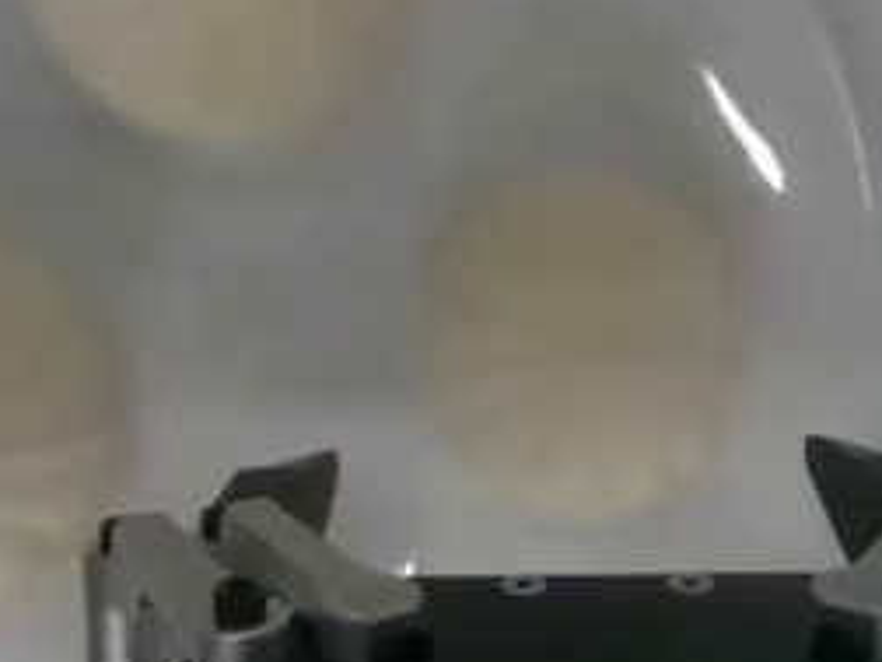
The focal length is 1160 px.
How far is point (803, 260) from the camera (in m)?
0.290
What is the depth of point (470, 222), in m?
0.274
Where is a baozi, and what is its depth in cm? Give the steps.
Position in the image: (586, 341)
Edges: (581, 169), (581, 523)
Size in the image = 523 − 169 = 354 px
Physical size ≈ 8.7 cm
Depth = focal length × physical size ÷ size in the image = 1160 × 8.7 ÷ 354 = 28.5 cm
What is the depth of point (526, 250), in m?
0.279
